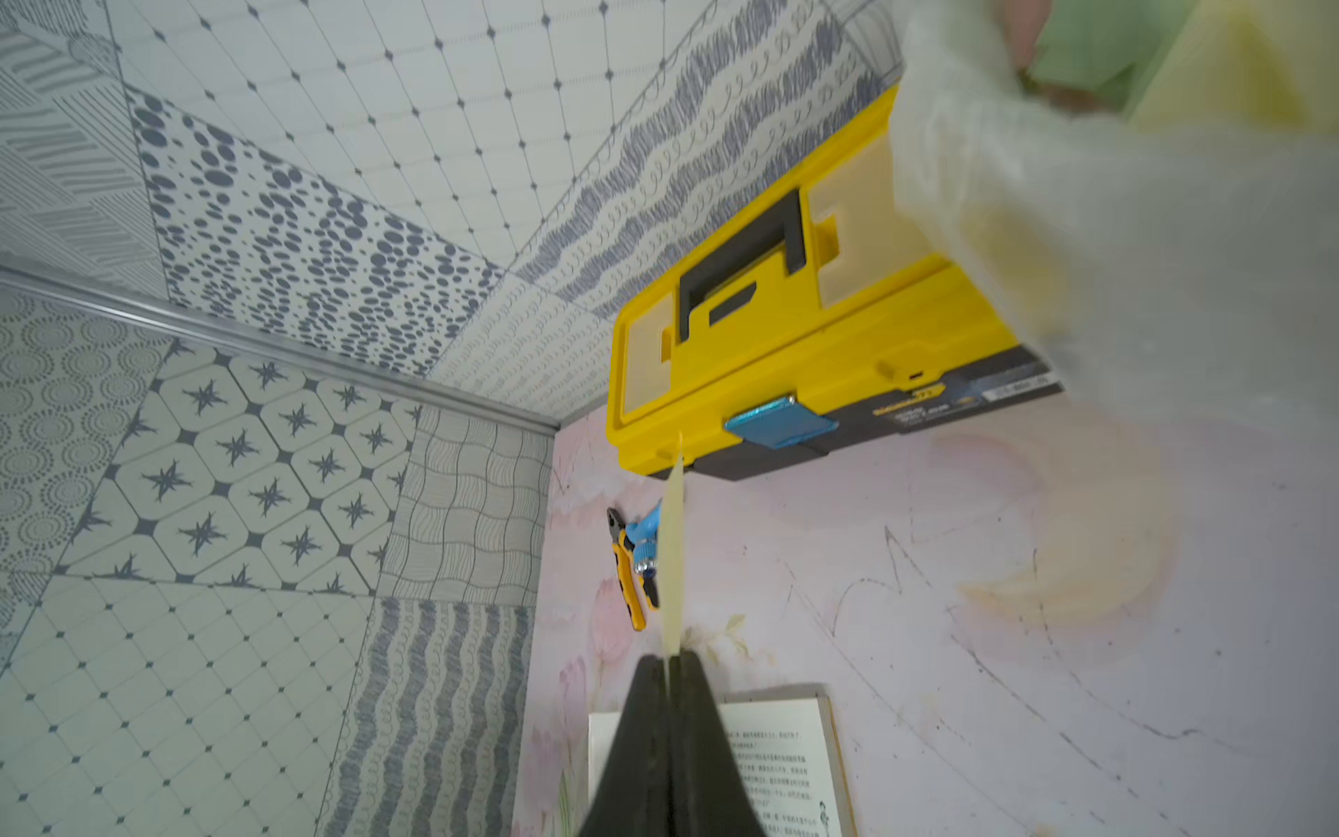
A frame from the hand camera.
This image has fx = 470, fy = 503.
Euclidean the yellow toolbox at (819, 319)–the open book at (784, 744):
34.3 centimetres
